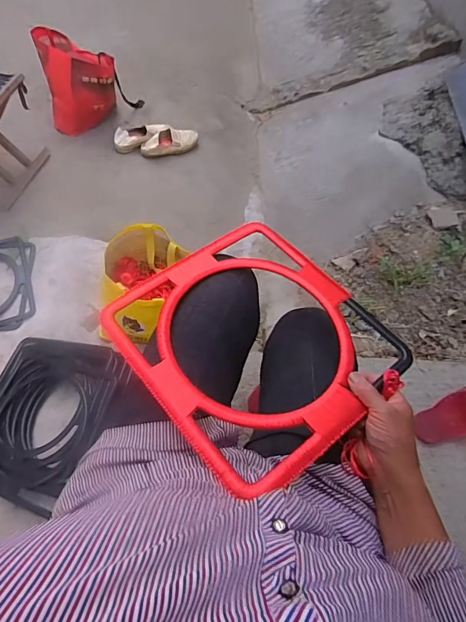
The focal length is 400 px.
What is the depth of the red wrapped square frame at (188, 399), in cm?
55.4
